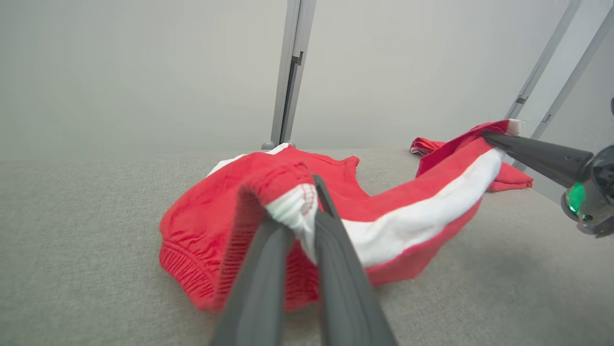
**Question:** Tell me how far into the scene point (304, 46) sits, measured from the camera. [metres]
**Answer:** 0.598

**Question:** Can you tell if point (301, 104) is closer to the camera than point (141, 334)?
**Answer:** no

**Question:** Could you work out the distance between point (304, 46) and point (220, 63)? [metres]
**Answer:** 0.215

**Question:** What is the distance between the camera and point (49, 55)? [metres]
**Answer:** 0.426

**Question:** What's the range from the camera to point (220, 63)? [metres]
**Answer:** 0.548

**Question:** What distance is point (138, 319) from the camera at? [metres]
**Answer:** 0.153

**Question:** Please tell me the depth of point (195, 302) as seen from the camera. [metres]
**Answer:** 0.153

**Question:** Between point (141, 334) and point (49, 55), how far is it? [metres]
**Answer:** 0.586

